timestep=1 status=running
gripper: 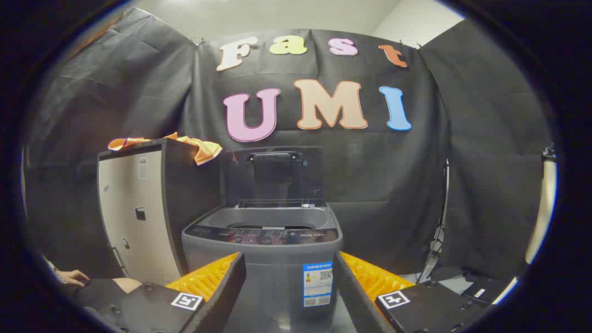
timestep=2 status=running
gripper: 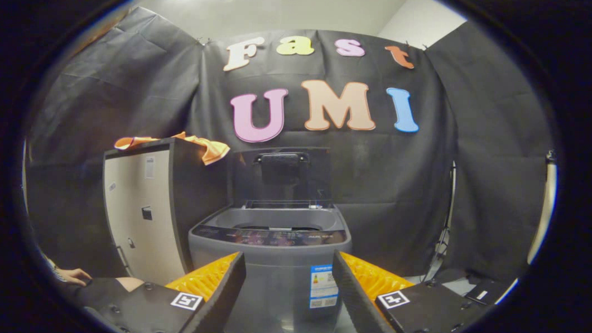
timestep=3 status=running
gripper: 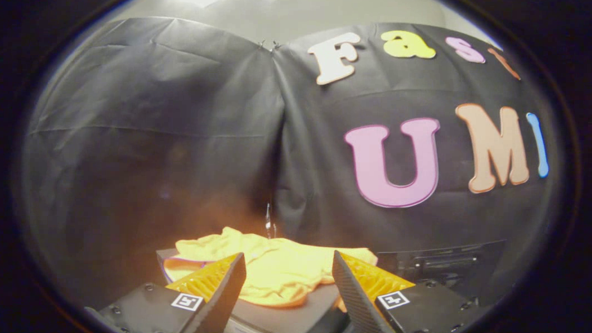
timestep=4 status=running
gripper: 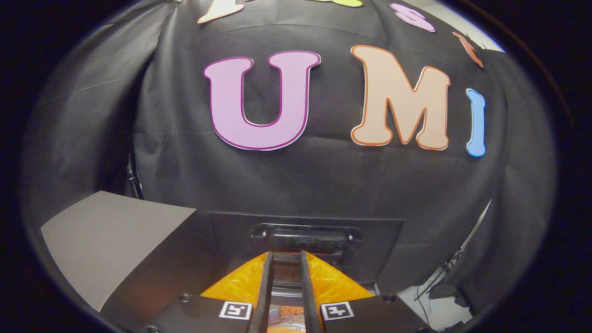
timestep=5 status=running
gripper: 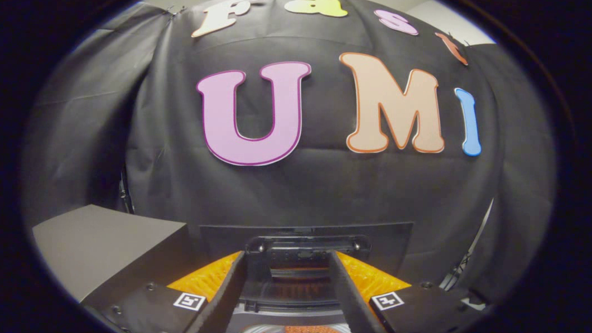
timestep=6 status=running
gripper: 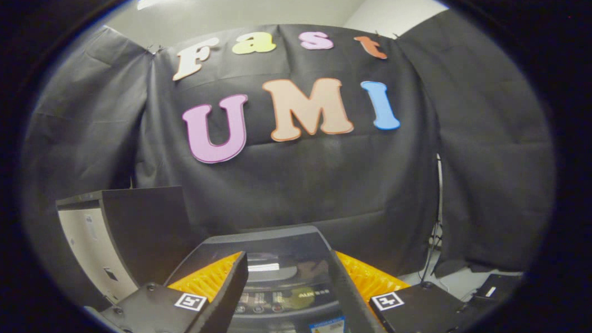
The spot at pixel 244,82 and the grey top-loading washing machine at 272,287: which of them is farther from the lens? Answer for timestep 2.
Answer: The spot at pixel 244,82.
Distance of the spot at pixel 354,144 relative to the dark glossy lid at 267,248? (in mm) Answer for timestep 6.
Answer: 535 mm.
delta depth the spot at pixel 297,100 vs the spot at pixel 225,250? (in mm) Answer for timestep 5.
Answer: 147 mm.
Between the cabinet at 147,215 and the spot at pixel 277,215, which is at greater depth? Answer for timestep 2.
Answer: The spot at pixel 277,215.
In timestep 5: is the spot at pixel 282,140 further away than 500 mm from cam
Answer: No.
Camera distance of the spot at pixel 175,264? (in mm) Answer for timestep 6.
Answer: 301 mm.
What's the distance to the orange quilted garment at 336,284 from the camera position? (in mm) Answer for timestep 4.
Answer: 85 mm.
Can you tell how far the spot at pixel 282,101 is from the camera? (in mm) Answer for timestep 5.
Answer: 404 mm.
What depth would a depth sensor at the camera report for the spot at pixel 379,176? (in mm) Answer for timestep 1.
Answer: 782 mm.
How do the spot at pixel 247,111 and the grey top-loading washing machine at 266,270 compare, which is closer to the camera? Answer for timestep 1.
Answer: The grey top-loading washing machine at 266,270.
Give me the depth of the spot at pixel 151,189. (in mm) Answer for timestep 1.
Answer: 307 mm.
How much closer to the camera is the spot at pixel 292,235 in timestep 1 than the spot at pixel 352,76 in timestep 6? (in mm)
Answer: 369 mm.
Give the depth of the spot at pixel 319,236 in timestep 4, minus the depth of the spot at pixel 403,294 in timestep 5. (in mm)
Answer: 214 mm.
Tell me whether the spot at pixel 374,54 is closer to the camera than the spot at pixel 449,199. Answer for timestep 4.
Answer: Yes.
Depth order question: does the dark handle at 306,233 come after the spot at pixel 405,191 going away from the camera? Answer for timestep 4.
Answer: No.
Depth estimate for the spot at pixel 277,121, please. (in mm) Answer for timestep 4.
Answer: 435 mm.
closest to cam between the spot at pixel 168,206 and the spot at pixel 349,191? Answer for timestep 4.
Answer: The spot at pixel 168,206.
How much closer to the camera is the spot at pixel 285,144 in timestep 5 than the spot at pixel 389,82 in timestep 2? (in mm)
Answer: 357 mm.
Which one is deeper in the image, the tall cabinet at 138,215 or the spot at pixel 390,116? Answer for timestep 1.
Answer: The spot at pixel 390,116.
